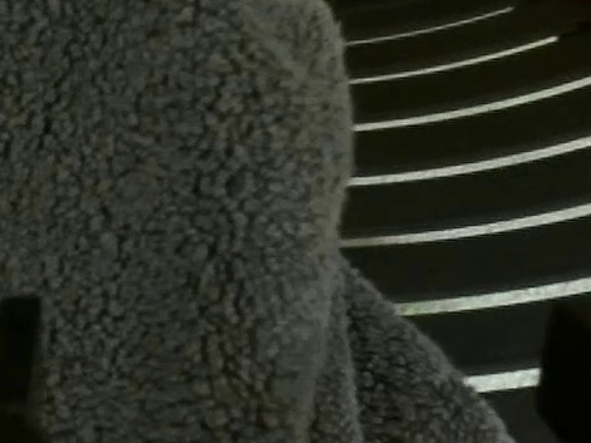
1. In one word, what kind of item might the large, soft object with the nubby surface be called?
Towel
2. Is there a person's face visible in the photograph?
No, there is not.
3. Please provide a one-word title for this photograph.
Fleece
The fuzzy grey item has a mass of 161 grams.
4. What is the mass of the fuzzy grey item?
The mass of the fuzzy grey item is 161 grams.
5. Between the surface at (566, 374) and the surface at (535, 108), what's the distance? (Unit: inches) No need to be exact. Say it as you would aloud.
Seven inches
